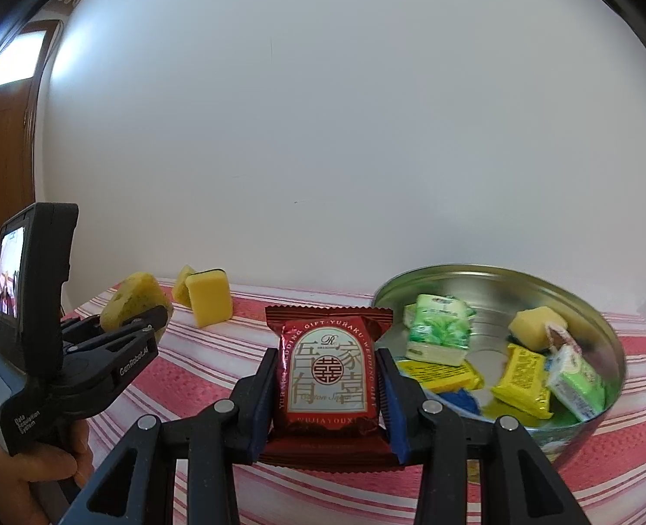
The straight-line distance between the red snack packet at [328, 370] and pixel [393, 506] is 13 centimetres.
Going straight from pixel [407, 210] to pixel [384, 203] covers 3 centimetres.
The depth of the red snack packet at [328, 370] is 9 centimetres.
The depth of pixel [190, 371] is 26 centimetres.
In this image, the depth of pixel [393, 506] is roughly 12 centimetres.
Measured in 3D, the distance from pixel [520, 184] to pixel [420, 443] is 38 centimetres.
